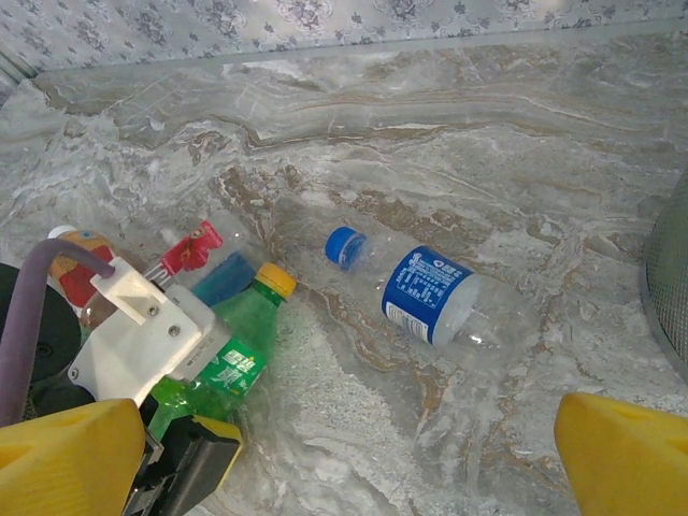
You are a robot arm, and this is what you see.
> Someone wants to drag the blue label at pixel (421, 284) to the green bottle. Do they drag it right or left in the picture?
left
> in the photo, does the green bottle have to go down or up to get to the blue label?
up
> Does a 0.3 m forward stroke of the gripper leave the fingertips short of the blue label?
No.
